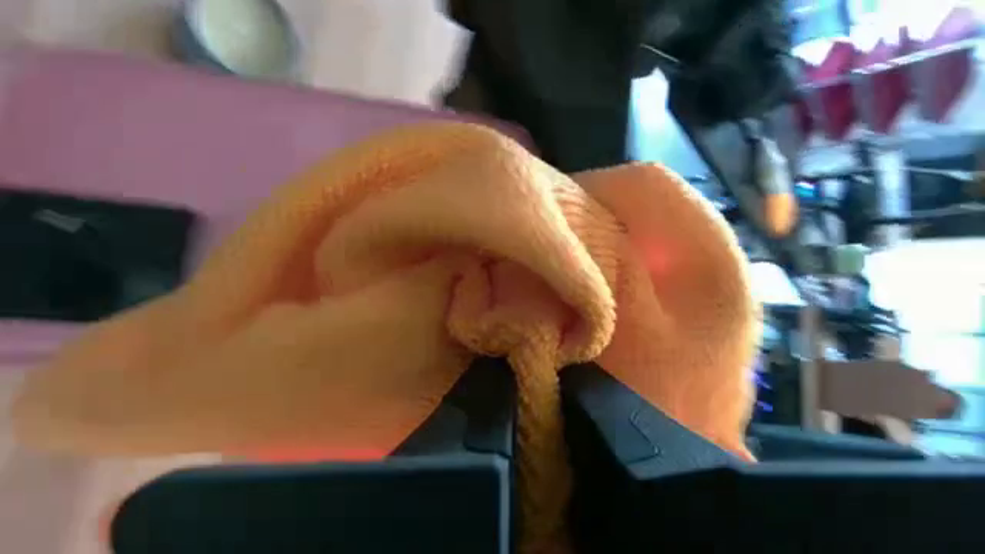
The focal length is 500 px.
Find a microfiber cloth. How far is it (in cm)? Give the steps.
Location: (436, 254)
Edges: (378, 450), (449, 124)
Apparent span = √((449 − 378)² + (450 − 124)²) = 334 px
True span ≈ 6.6 cm
Depth = focal length × true span / apparent span = 500 × 6.6 / 334 = 9.9 cm
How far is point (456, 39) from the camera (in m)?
0.439
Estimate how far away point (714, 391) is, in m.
0.097
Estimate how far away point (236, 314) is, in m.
0.103
